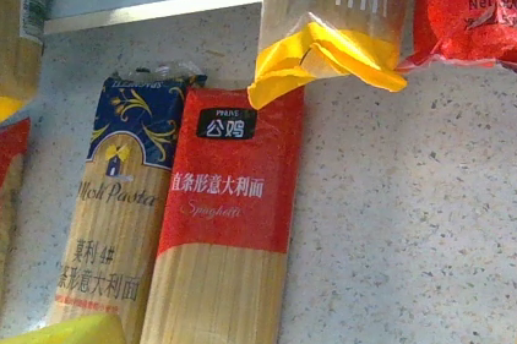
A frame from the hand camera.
Suppose a toss meant for the blue-and-yellow pack at (121, 229) hit the loose red pack at (219, 266) instead. Did it go wide to the left or right of the target, as seen by the camera?
right
Relative to the blue-and-yellow pack at (121, 229), is steering to the right a move toward or away from it?
away from
